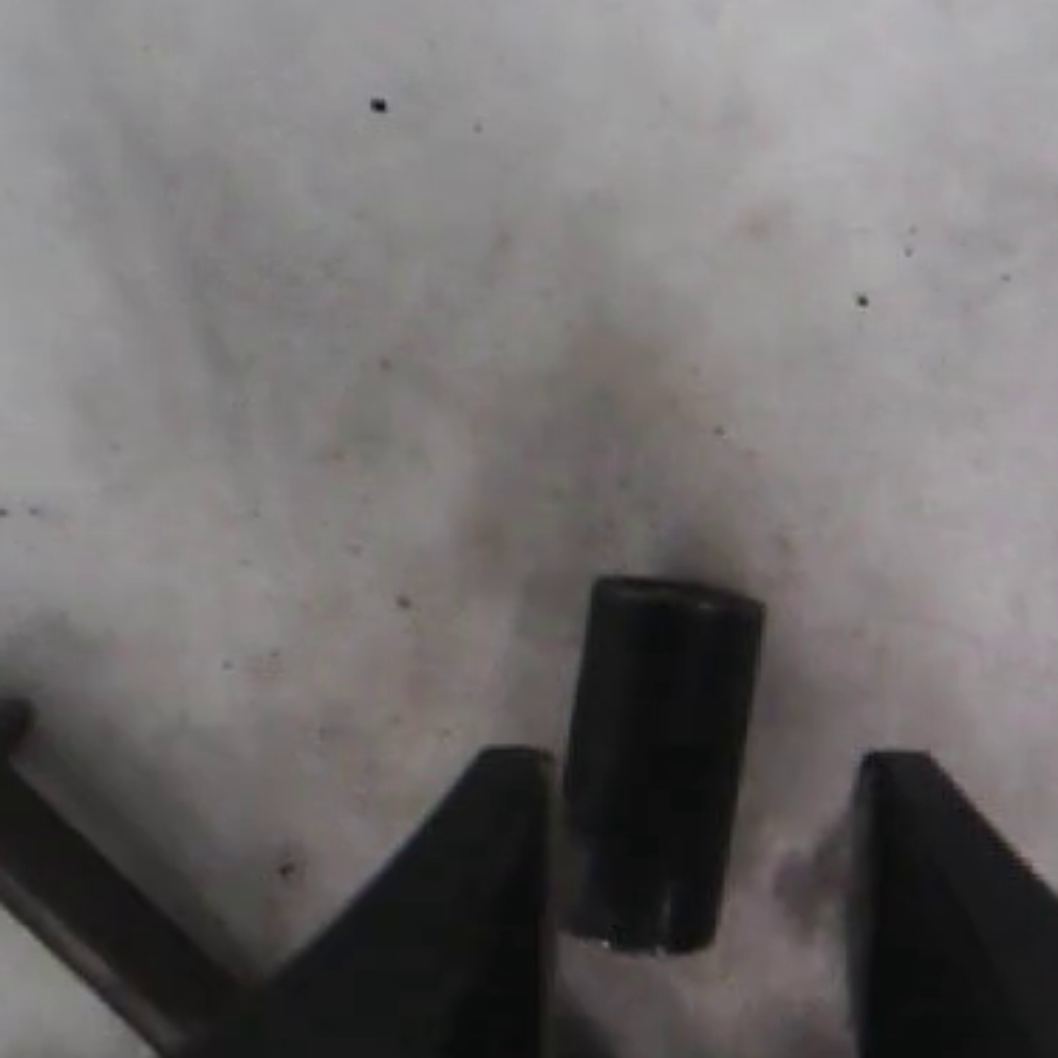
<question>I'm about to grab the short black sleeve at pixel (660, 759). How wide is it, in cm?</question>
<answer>Edge to edge, the short black sleeve at pixel (660, 759) spans 1.7cm.</answer>
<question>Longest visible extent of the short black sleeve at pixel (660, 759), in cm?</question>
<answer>The span of the short black sleeve at pixel (660, 759) along its longest direction is 3.5cm.</answer>
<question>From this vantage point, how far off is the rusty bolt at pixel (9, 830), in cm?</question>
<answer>The rusty bolt at pixel (9, 830) lies at roughly 14.1cm from the camera.</answer>
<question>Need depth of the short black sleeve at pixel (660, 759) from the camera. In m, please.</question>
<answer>The short black sleeve at pixel (660, 759) appears at a camera distance of 0.131m.</answer>
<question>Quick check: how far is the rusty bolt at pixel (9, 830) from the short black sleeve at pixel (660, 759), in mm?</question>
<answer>The distance from the rusty bolt at pixel (9, 830) to the short black sleeve at pixel (660, 759) is 67mm.</answer>
